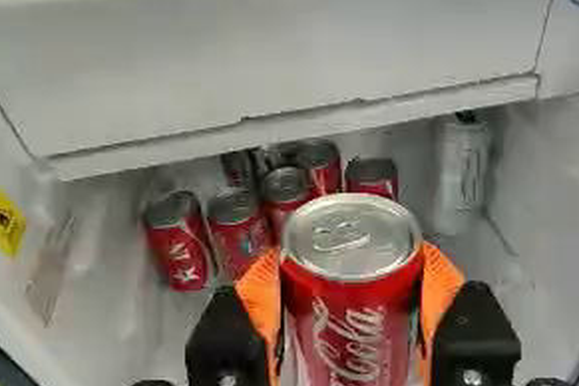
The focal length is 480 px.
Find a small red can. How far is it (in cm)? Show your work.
Pixel: (371, 174)
Edge pixels: (347, 179), (396, 179)
Size in pixels = 396 - 347 = 49 px
True size ≈ 5.2 cm
Distance = focal length × true size / size in pixels = 480 × 5.2 / 49 = 50.9 cm
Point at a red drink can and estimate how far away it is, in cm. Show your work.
Pixel: (241, 237)
Edge pixels: (214, 239), (268, 225)
Size in pixels = √((268 - 214)² + (239 - 225)²) = 56 px
True size ≈ 5.4 cm
Distance = focal length × true size / size in pixels = 480 × 5.4 / 56 = 46.3 cm
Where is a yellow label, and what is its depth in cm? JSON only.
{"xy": [2, 219], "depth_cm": 26.3}
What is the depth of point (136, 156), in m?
0.31
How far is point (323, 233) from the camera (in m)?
0.18
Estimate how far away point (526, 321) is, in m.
0.53
